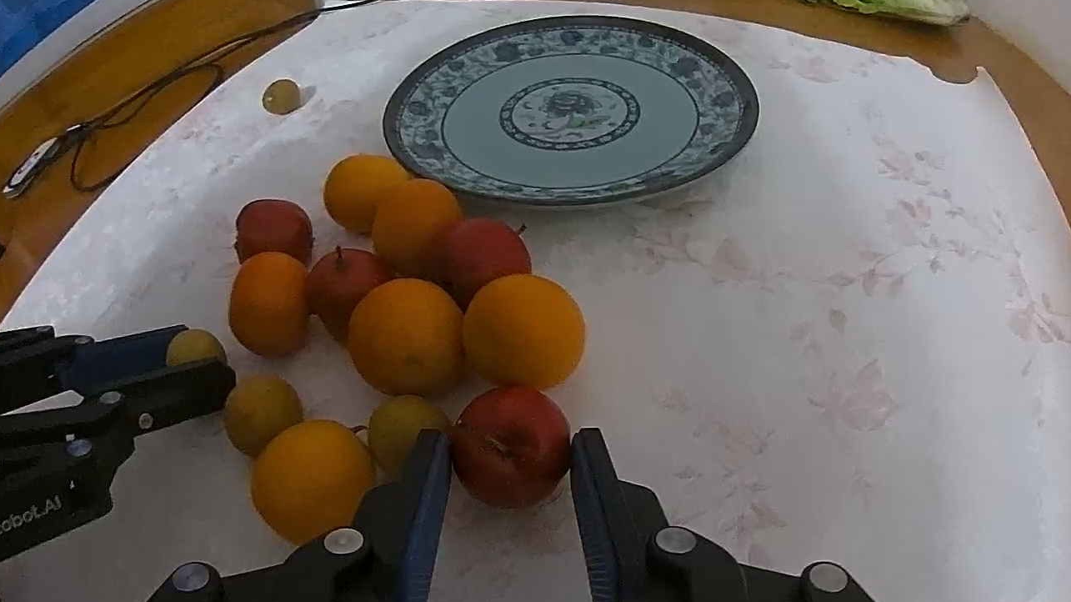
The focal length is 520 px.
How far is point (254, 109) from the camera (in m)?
0.309
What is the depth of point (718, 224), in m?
0.182
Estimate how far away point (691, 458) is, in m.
0.133
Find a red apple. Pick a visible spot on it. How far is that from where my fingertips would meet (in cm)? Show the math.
Where the fingertips would meet: pixel (516, 455), depth ≈ 12.9 cm
Red apple: pixel (510, 445), depth ≈ 11.5 cm
Forward = object depth - fingertip depth = 11.5 - 12.9 = -1.4 cm
Right of the fingertips ≈ -0.1 cm
Down from the fingertips ≈ -0.6 cm
Total distance = √(forward² + right² + down²) = √((-1.4)² + (-0.1)² + (-0.6)²) = 1.5 cm
